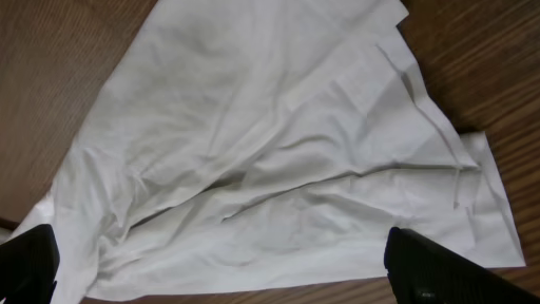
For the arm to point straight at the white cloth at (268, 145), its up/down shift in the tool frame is 0.026 m down.
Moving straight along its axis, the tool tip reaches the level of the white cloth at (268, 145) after 0.103 m.
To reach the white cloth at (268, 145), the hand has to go right.
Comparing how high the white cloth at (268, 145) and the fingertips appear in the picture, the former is higher.
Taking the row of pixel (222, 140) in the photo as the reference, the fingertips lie below it.
